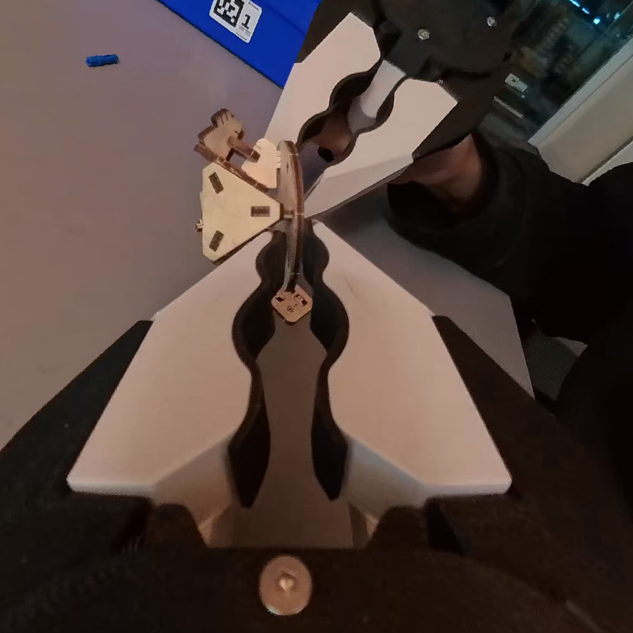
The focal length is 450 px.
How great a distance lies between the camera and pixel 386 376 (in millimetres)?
84

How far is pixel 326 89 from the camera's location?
186 mm

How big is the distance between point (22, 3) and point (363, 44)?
0.24m

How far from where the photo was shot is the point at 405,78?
21.7cm

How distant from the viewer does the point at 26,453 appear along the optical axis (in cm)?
6.8

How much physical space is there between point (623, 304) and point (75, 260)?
1.148 feet

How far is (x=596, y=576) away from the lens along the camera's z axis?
0.06 m

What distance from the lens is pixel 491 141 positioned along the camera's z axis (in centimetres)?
333.8

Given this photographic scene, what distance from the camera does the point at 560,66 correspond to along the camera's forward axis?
162.01 inches

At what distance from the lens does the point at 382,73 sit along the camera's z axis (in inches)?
8.63

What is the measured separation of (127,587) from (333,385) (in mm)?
42

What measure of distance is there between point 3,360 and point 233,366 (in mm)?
118

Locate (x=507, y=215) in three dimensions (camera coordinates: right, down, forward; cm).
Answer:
(13.1, -7.1, 31.5)

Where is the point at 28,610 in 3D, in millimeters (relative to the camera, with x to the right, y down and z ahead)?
(-31, 31, 49)

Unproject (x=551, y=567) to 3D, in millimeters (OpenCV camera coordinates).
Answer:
(29, 31, 60)

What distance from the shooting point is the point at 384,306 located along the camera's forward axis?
0.10 meters
